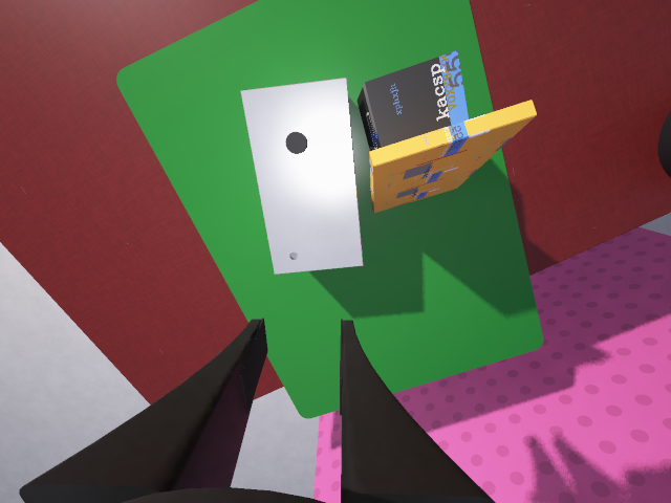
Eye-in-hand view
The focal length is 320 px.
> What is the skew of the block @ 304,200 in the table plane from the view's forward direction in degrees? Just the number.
8
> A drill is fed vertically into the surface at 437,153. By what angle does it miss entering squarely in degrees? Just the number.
68
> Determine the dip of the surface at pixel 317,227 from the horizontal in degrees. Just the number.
0
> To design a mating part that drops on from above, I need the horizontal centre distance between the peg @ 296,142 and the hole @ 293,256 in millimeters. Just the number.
80
